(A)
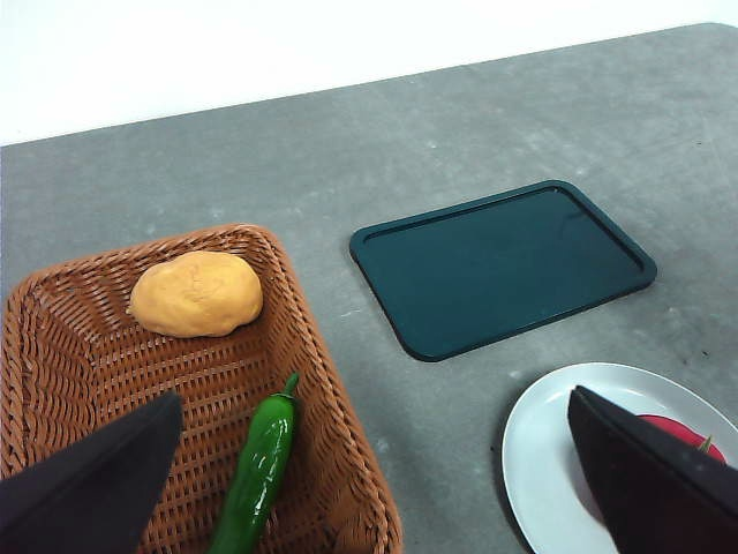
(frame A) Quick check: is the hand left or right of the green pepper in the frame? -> right
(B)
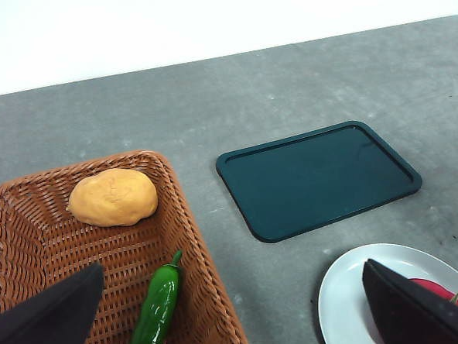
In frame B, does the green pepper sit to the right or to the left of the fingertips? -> left
